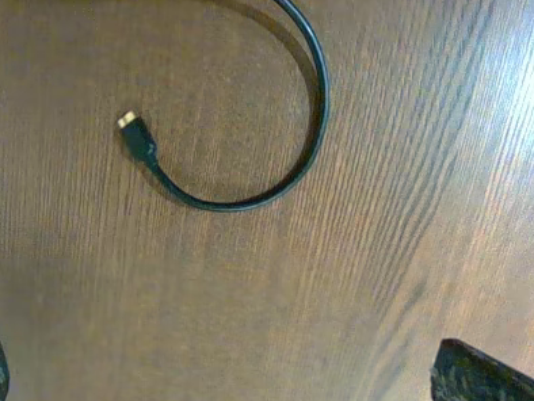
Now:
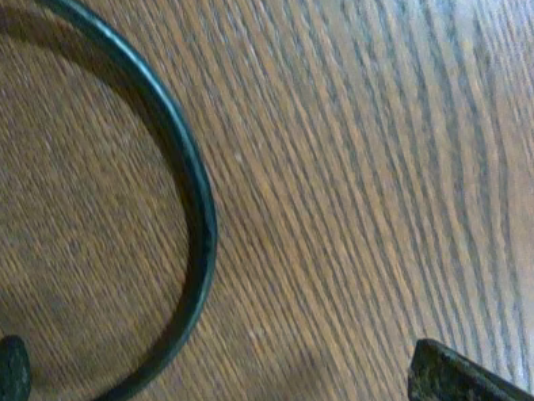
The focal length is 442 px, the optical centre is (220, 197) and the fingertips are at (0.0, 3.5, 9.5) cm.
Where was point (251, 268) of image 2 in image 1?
[310, 193]
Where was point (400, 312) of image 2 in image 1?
[355, 248]
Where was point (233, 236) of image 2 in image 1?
[313, 175]
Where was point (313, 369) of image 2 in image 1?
[306, 247]
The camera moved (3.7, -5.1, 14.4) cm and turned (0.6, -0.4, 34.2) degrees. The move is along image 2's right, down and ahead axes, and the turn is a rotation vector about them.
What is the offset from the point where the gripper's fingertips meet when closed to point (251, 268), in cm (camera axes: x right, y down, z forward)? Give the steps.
Match in image 1: (310, 193)
Lens distortion: small
Without the rotation = (310, 193) rotated by (-0.6, 0.4, -34.2) degrees = (296, 147)
Parallax in y = 147 − 268 = -121 px
Pixels from centre = 147 − 197 = -50 px
Depth = (focal length × move down − pixels from centre × move ahead) ÷ parallax = (442 × (-5.1) − (-50) × 14.4) ÷ (-121) = (-2254.2 − (-720)) ÷ (-121) = -1534.2 ÷ (-121) = 12.7 cm
Right of the camera = (x − centre x) × depth ÷ focal length = (251 − 220) × 12.7 ÷ 442 = 0.9 cm
Down from the camera = (y − centre y) × depth ÷ focal length = (268 − 197) × 12.7 ÷ 442 = 2.0 cm
Offset = (right, down, depth) − fingertips = (0.9, 2.0, 12.7) − (0.0, 3.5, 9.5) = (0.9, -1.5, 3.2) cm
If I closed now, would that point be between the fingertips? no
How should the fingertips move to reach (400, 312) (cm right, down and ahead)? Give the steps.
Match in image 1: (355, 248)
Lens distortion: small
Without the rotation = (355, 248) rotated by (-0.6, 0.4, -34.2) degrees = (365, 167)
Parallax in y = 167 − 312 = -145 px
Pixels from centre = 167 − 197 = -30 px
Depth = (focal length × move down − pixels from centre × move ahead) ÷ parallax = (442 × (-5.1) − (-30) × 14.4) ÷ (-145) = (-2254.2 − (-432)) ÷ (-145) = -1822.2 ÷ (-145) = 12.6 cm
Right of the camera = (x − centre x) × depth ÷ focal length = (400 − 220) × 12.6 ÷ 442 = 5.1 cm
Down from the camera = (y − centre y) × depth ÷ focal length = (312 − 197) × 12.6 ÷ 442 = 3.3 cm
Offset = (right, down, depth) − fingertips = (5.1, 3.3, 12.6) − (0.0, 3.5, 9.5) = (5.1, -0.2, 3.1) cm
If I closed now, would that point be between the fingertips? no
